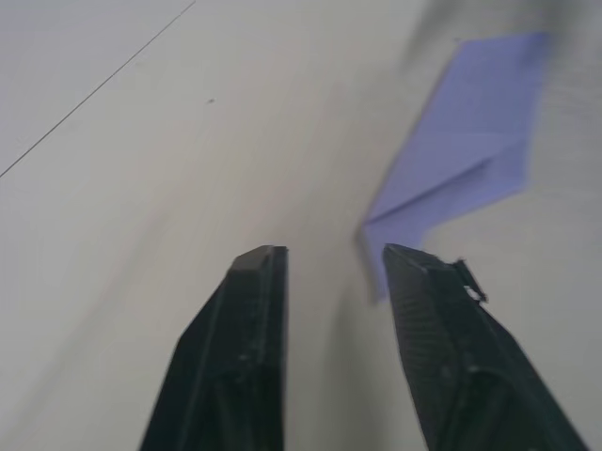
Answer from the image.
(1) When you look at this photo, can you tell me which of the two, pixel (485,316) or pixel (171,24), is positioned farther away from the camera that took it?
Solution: pixel (171,24)
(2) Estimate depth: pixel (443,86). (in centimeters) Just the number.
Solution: 20.5
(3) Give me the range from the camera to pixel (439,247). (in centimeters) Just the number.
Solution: 15.3
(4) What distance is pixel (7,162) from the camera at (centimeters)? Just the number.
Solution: 21.7
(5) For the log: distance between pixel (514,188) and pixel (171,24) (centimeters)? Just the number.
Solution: 26.2
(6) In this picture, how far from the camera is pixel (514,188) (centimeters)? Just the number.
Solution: 16.5
